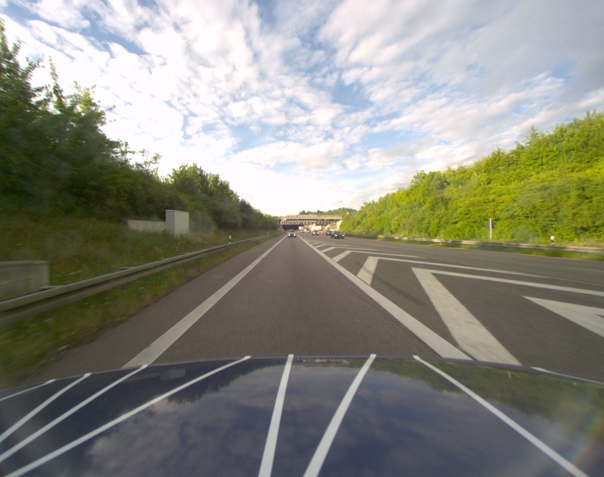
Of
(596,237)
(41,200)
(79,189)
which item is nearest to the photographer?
(41,200)

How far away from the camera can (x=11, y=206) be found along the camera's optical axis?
8363 mm

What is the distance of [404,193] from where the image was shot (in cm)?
6445

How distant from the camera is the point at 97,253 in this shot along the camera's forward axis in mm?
8480

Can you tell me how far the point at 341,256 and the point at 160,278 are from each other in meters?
10.4

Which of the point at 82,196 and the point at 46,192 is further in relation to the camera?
the point at 82,196

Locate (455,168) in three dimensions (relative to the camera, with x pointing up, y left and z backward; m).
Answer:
(13.78, -30.07, -49.10)

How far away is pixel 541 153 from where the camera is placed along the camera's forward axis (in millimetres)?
32212

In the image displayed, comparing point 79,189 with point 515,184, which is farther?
point 515,184

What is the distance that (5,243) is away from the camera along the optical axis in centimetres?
650

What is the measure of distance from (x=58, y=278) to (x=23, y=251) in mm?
1661

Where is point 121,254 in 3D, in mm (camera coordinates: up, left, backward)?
(-628, 7210, -9356)

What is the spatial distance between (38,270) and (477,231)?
3409 centimetres

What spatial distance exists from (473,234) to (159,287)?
32622mm

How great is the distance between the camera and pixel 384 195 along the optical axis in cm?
7693

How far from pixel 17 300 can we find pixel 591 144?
151 feet

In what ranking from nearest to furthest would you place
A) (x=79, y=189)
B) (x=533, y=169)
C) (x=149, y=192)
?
(x=79, y=189)
(x=149, y=192)
(x=533, y=169)

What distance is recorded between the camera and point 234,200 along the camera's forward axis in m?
53.3

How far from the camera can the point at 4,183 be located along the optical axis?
8.48m

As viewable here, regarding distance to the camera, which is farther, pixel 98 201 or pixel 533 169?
pixel 533 169

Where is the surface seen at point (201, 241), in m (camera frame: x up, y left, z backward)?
(-0.24, 7.16, -16.89)

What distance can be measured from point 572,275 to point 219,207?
3407cm

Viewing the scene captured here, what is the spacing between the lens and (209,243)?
1794 centimetres
